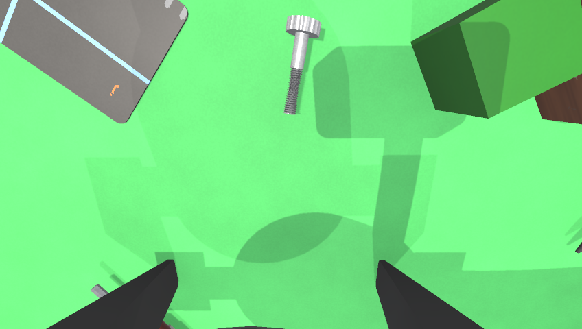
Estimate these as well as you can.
### The bolt seen at (302, 35) sits on which side of the fingers, left or right?
Hmm, right.

### The block seen at (500, 54) sits on which side of the fingers, left or right?
Hmm, right.

### For the gripper to line up with the bolt seen at (302, 35), what vertical move in the end effector's frame is needed? No need to be exact.
Move 11 cm up.

